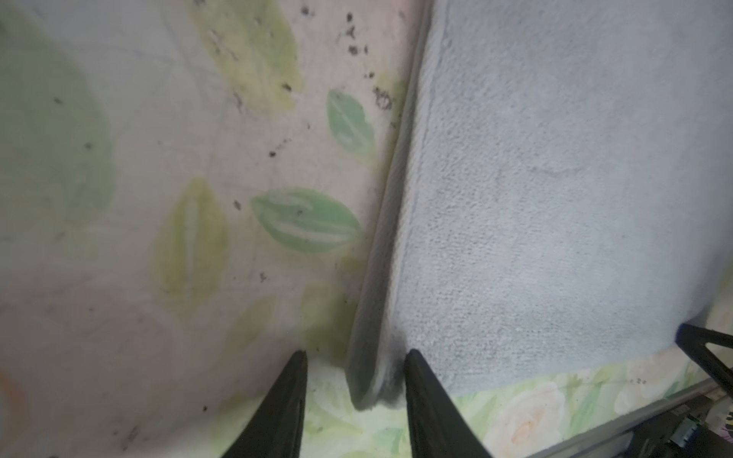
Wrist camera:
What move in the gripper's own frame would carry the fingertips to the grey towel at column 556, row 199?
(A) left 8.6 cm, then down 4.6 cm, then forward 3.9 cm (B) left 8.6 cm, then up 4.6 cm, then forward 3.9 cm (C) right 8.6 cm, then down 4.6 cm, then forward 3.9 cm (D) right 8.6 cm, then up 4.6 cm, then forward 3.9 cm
D

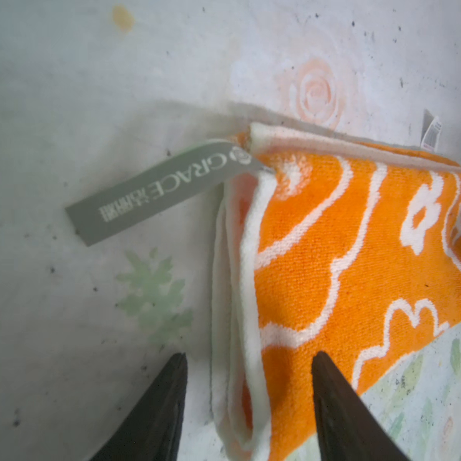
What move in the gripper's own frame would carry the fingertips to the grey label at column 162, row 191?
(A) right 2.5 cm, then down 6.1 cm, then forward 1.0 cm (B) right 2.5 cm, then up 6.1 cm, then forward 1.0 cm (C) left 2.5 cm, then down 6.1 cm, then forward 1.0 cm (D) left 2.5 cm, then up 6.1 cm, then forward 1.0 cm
D

